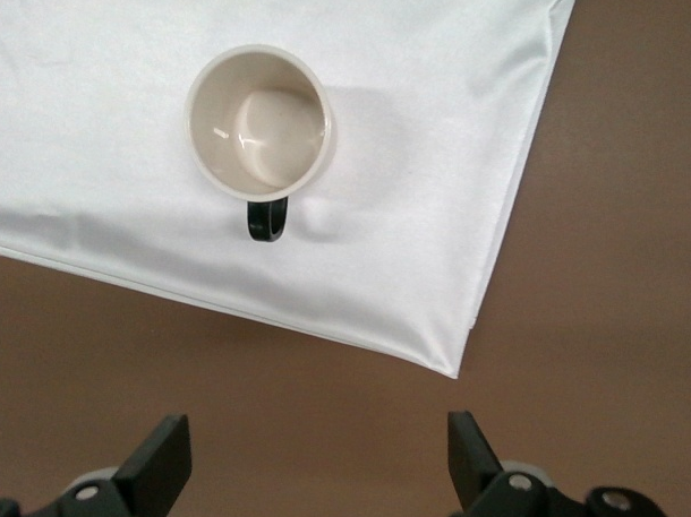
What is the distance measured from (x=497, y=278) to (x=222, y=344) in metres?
0.25

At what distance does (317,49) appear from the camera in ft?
1.13

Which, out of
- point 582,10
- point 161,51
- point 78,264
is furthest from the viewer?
point 78,264

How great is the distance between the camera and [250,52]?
27.6 cm

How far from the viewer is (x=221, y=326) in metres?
0.39

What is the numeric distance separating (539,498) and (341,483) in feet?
1.16

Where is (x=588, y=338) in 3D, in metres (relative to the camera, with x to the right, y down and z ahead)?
(0.206, 0.068, 0.368)

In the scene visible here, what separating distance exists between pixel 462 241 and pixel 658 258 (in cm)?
16.1

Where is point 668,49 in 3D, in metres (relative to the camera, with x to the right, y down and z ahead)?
(0.244, -0.158, 0.326)

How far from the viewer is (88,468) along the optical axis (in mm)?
432

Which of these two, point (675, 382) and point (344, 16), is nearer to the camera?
point (344, 16)

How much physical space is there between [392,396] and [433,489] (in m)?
0.10

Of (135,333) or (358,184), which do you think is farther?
(135,333)

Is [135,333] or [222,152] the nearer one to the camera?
[222,152]

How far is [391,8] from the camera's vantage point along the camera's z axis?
13.14 inches

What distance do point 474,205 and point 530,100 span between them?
0.293ft

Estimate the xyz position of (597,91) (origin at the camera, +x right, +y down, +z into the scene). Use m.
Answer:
(0.195, -0.130, 0.335)

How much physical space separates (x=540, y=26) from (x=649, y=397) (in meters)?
0.32

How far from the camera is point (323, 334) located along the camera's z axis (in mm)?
380

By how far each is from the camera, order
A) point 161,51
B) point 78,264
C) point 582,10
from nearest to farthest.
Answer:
point 582,10, point 161,51, point 78,264

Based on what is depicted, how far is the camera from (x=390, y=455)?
0.40m

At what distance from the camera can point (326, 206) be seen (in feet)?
1.20

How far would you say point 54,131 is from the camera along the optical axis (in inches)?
14.65
